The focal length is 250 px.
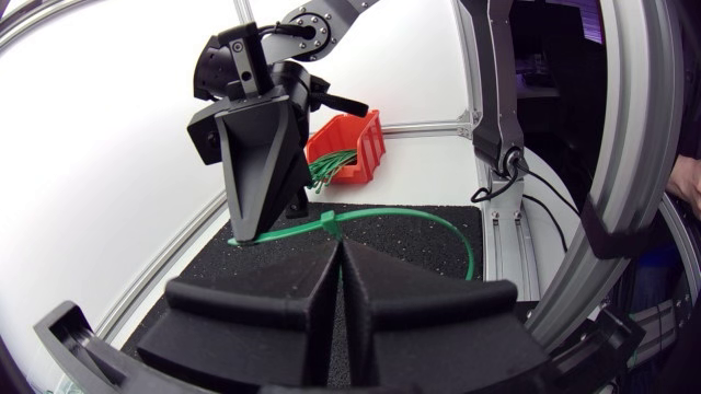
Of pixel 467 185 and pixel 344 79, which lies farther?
pixel 344 79

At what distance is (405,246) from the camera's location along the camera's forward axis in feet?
1.29

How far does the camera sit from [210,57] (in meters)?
0.19

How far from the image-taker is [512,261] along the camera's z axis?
0.893 ft

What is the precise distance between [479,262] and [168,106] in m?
0.80

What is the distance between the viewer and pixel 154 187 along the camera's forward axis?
1.734 feet

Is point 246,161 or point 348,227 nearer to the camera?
point 246,161

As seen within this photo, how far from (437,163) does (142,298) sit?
83.0cm

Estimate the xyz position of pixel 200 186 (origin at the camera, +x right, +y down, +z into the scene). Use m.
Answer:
(-0.420, 0.024, 0.667)

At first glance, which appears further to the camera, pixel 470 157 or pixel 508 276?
pixel 470 157

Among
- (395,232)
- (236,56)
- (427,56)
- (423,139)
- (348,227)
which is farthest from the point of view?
(423,139)

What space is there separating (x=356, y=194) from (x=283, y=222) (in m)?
0.18

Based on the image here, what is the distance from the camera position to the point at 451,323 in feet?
0.12

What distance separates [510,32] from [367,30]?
54.6cm

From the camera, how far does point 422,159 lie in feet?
2.12

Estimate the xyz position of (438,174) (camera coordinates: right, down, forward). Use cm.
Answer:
(23.4, -0.9, 55.9)

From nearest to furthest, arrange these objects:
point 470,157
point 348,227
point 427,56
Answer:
1. point 348,227
2. point 470,157
3. point 427,56

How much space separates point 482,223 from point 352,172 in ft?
0.99

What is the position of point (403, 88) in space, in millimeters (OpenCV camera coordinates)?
(200, -285, 729)

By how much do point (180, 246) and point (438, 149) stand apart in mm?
770

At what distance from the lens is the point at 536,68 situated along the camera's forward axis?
1162 mm

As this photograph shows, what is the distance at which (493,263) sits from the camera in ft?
0.93

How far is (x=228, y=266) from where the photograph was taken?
455 millimetres
